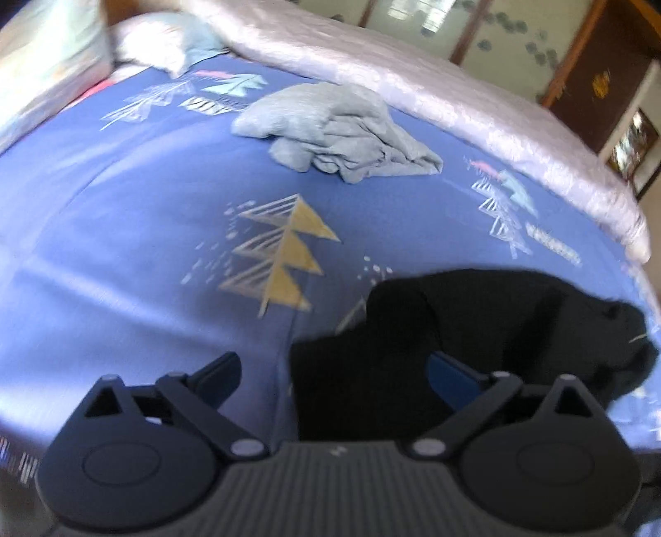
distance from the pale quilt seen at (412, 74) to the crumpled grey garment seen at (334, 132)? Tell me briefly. 59.7 cm or so.
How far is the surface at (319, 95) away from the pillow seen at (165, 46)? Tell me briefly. 46.1 cm or so.
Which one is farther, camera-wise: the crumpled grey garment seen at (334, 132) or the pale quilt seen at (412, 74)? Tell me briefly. The pale quilt is deeper.
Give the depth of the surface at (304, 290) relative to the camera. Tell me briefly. That's 24.4 cm.
